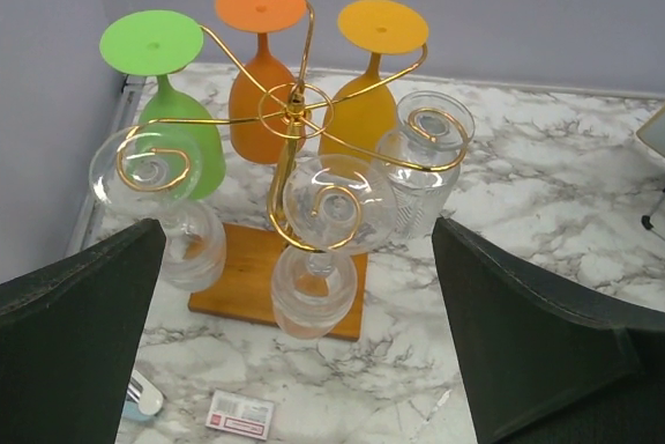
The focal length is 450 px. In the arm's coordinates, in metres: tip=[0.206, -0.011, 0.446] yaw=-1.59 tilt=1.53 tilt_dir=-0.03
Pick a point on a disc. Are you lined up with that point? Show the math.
Disc: pixel (149, 42)
Going straight down, the gripper lands at: (271, 429)
Offset right in the picture ≈ -0.110 m
Offset up in the picture ≈ 0.209 m
Picture right, in the arm's axes = (cos(yaw), sin(yaw)) = (cos(-1.59), sin(-1.59)) = (-0.019, -1.000)
Picture up, in the arm's axes = (-sin(yaw), cos(yaw)) = (1.000, -0.019)
Move = offset right · picture right + offset up · picture up = -0.110 · (-0.019, -1.000) + 0.209 · (1.000, -0.019) = (0.211, 0.106) m
New position = tip + move = (0.206, -0.011) + (0.211, 0.106) = (0.417, 0.095) m
Length of the move = √(0.211² + 0.106²) = 0.236 m
Lined up (within 0.02 m)? 0.236 ≥ 0.02, so no
